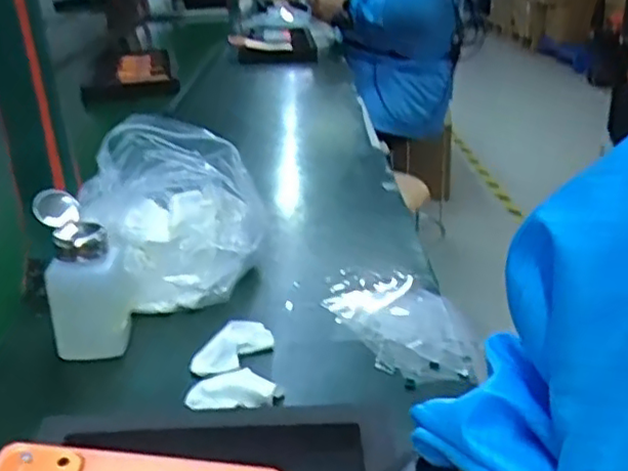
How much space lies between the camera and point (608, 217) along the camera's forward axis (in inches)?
9.46

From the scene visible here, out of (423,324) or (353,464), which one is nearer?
(353,464)

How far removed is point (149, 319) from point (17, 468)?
0.723ft

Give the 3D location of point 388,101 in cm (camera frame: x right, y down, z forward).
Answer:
(21.3, -38.2, 183.0)

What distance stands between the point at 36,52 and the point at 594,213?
47.3cm

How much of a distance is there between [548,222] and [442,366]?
0.283 m

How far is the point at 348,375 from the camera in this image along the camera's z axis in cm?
49.3

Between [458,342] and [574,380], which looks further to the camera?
[458,342]

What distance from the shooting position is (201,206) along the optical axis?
0.599 metres

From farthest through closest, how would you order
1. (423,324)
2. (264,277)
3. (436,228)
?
(436,228), (264,277), (423,324)

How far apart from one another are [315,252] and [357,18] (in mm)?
1090

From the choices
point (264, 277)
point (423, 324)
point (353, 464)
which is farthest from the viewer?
point (264, 277)

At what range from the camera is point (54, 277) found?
484 millimetres

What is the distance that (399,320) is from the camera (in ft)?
1.840

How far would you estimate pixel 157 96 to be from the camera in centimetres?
138.5

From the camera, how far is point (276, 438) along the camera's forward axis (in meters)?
0.399

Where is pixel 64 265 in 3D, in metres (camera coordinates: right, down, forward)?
(-0.188, 0.023, 0.483)

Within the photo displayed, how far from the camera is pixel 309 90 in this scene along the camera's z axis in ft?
5.308

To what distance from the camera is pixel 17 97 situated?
55.0cm

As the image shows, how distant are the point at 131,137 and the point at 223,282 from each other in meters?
0.160

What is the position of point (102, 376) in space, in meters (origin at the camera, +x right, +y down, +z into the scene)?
(-0.166, 0.111, 0.504)

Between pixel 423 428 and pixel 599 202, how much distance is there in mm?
141

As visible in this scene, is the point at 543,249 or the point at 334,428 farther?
the point at 334,428
